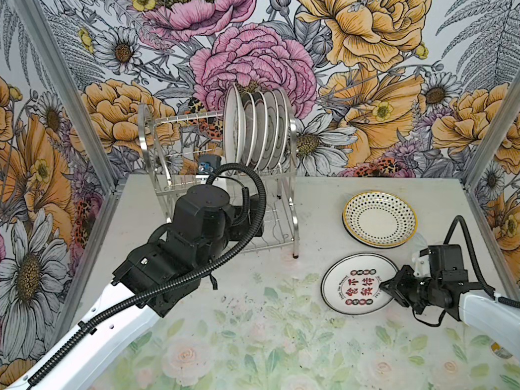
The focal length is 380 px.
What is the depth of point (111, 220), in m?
1.155
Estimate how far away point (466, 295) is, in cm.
64.1
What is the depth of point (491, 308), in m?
0.586
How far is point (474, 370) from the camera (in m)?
0.855
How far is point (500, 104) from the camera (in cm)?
106.4
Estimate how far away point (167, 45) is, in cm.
93.8
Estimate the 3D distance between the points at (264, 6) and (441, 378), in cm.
94.2
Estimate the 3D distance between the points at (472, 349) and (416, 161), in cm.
59.8
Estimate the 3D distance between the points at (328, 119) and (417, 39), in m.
0.305
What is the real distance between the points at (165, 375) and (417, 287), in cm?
58.9
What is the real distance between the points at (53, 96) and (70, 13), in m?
0.210
